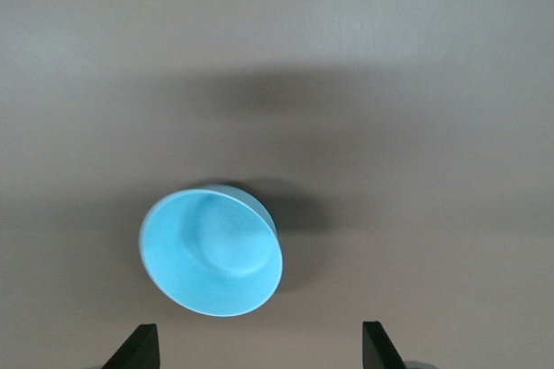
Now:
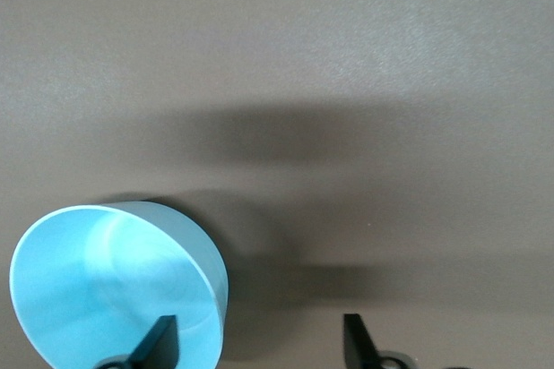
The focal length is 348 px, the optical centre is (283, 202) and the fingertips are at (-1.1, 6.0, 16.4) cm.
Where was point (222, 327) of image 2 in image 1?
[281, 255]
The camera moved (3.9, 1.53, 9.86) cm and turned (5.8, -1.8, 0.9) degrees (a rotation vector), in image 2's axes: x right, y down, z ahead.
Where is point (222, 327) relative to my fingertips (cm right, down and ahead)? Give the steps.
Match in image 1: (281, 255)
Lens distortion: small
Corrected for the turn = (281, 255) rotated by (-5.8, 1.8, -0.9) degrees = (293, 292)
Shift in x = 293 - 222 = 71 px
Pixels from centre = 293 - 283 = 10 px
Depth = (focal length * move right - pixels from centre * move ahead) / shift = (348 * 3.9 - 10 * 9.86) / 71 = (1357.2 - 98.6) / 71 = 1258.6 / 71 = 17.7 cm
Right of the camera = (x - centre x) * depth / focal length = (222 - 283) * 17.7 / 348 = -3.1 cm
Down from the camera = (y - centre y) * depth / focal length = (327 - 202) * 17.7 / 348 = 6.4 cm
Offset = (right, down, depth) - fingertips = (-3.1, 6.4, 17.7) - (-1.1, 6.0, 16.4) = (-2.0, 0.4, 1.3) cm
Would closing now pinch that exact spot? maybe
